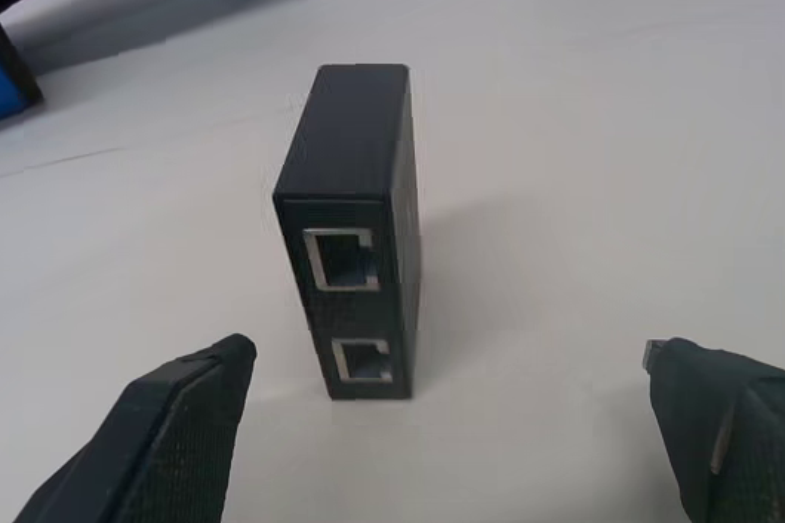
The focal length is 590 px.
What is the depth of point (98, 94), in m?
0.26
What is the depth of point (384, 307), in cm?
10.3
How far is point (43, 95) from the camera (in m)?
0.26
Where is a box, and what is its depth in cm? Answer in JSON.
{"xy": [359, 220], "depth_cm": 9.2}
